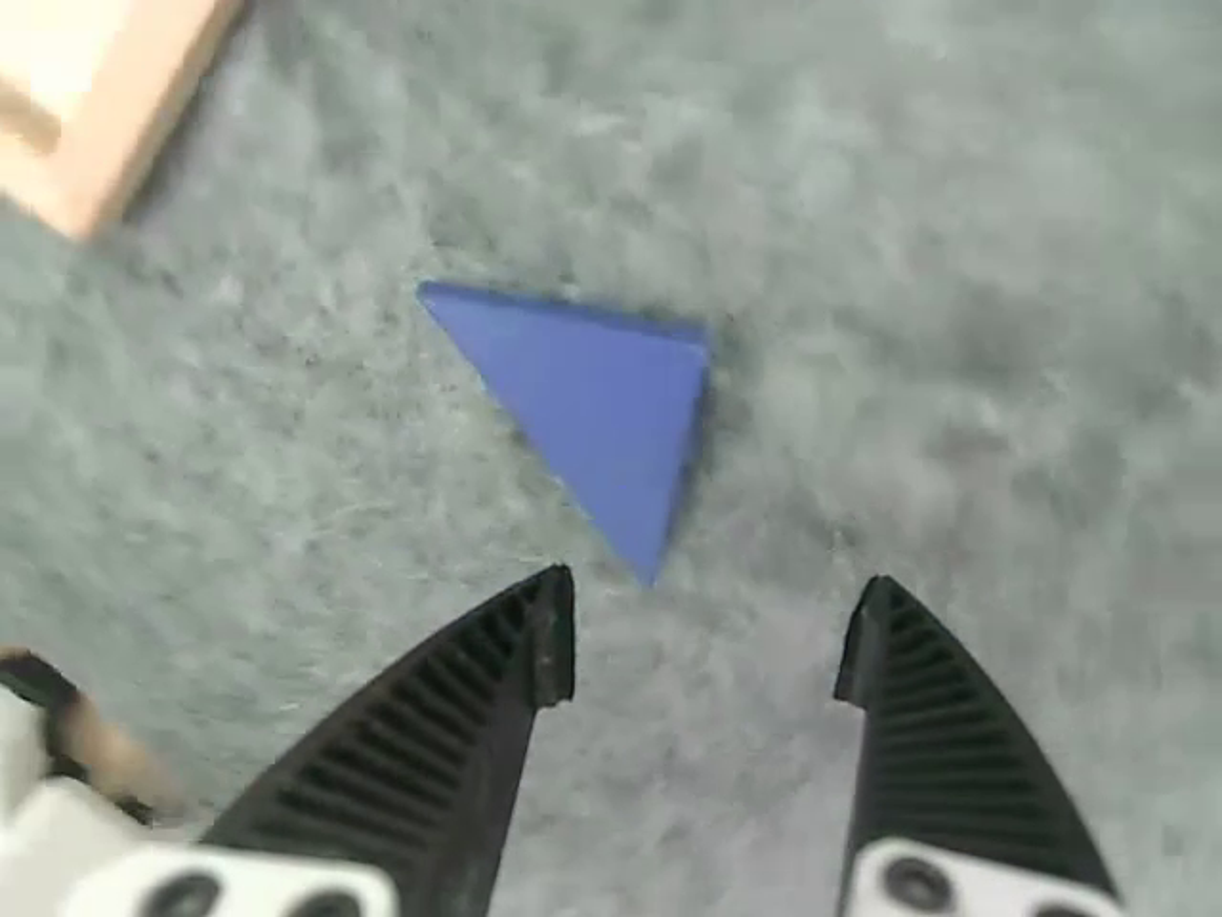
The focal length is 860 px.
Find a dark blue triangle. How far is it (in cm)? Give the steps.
Location: (594, 392)
Edge pixels: (527, 440), (680, 320)
Apparent size = sqrt((680 - 527)^2 + (440 - 320)^2) = 194 px
Actual size: about 3.4 cm
Depth = focal length * actual size / apparent size = 860 * 3.4 / 194 = 15.1 cm
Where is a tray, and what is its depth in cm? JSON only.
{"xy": [96, 96], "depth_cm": 12.8}
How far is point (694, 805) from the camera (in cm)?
19.6
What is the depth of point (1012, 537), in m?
0.163
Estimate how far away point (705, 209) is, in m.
0.140
